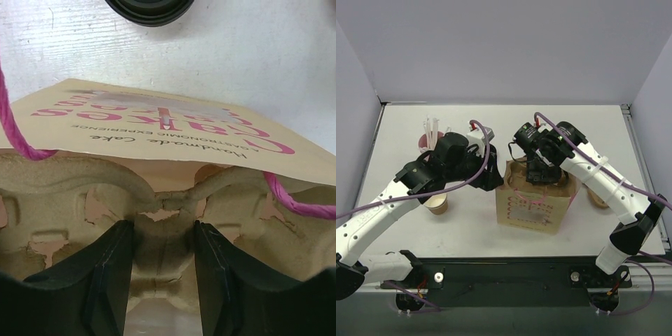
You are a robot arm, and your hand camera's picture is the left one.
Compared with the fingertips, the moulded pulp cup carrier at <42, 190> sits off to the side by 0.04m left.
